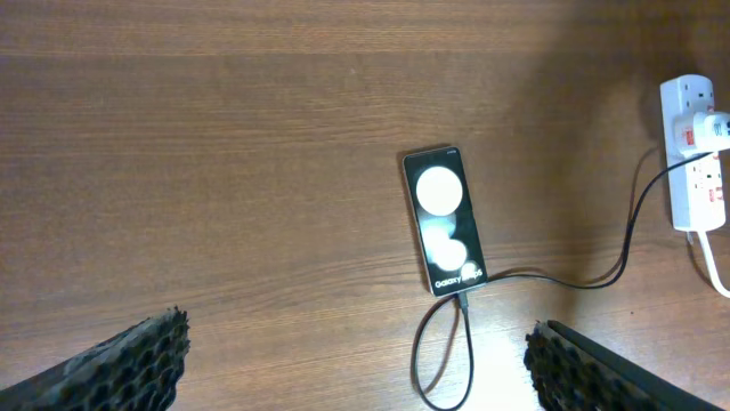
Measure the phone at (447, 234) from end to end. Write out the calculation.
Actual size ≈ 16.6 cm
Opposite edges: (429, 151), (460, 291)
Apparent size = √((460 - 429)² + (291 - 151)²) = 143 px
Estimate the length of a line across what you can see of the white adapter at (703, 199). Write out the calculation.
Actual size ≈ 28.0 cm
Opposite edges: (692, 74), (711, 280)
Apparent size = √((711 - 692)² + (280 - 74)²) = 207 px
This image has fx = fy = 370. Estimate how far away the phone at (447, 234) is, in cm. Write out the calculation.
Depth = focal length · actual size / apparent size = 370 · 16.6 / 143 = 43.0 cm
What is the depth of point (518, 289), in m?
0.453
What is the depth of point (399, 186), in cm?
42.8
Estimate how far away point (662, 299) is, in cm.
49.7
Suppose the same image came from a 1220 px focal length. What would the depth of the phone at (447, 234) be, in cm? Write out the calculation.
Depth = focal length · actual size / apparent size = 1220 · 16.6 / 143 = 141.6 cm
